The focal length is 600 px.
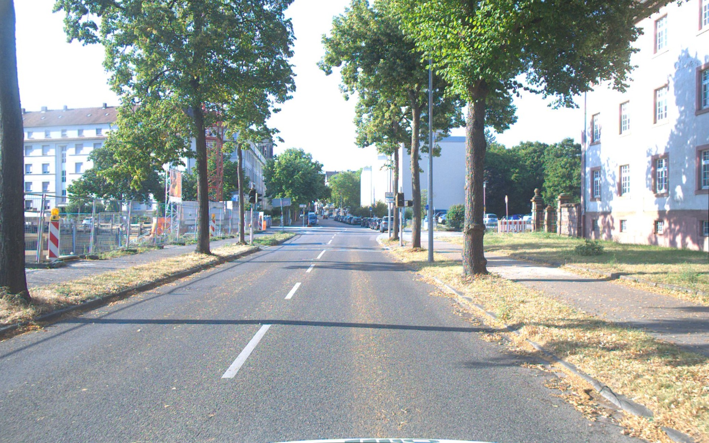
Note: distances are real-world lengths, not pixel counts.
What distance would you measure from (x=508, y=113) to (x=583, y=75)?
836 cm

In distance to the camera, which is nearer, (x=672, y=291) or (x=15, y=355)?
(x=15, y=355)

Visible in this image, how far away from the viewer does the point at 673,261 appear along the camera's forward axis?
685 inches

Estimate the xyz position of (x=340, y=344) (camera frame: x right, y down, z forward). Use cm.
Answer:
(-24, 149, 734)

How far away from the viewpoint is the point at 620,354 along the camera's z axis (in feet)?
21.0

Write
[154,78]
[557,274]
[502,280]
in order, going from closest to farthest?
[502,280], [557,274], [154,78]

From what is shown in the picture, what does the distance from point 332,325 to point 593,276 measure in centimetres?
894

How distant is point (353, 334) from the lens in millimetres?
7936

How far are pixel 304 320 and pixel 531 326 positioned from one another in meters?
3.28

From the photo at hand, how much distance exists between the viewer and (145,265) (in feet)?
58.0

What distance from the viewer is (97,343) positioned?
760 centimetres

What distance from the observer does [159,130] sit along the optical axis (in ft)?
67.2

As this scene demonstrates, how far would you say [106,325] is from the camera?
29.4 feet

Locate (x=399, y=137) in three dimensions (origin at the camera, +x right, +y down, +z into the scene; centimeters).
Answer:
(249, -491, 3802)

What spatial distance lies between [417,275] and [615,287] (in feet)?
18.8

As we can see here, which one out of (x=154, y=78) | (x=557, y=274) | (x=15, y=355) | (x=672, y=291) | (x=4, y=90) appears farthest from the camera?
(x=154, y=78)

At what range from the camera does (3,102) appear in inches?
366

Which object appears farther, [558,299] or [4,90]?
[558,299]

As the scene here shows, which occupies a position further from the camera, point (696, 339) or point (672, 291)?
point (672, 291)

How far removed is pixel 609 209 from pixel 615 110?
17.8 feet

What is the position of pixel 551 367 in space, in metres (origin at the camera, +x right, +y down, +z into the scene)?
(2.03, 1.52, 6.34)

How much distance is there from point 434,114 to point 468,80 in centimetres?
909

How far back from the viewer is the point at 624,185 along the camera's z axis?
3349 centimetres
